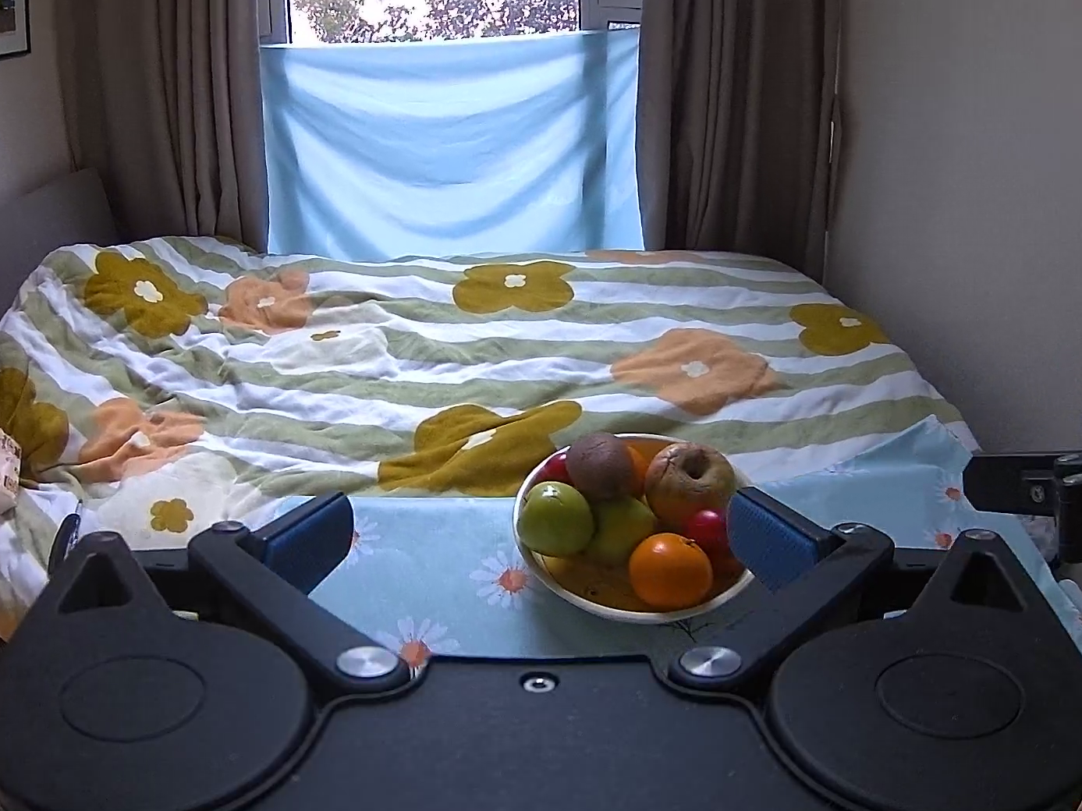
Centring the small red fruit at 706,524 horizontally in the photo means moving it to the left.
Moving the small red fruit at 706,524 over to the white bowl at 529,556 requires a horizontal shift in the frame to the left.
If the robot picked up the small red fruit at 706,524, it would carry it to the daisy-print cloth at 438,580 by moving it to the left in the frame.
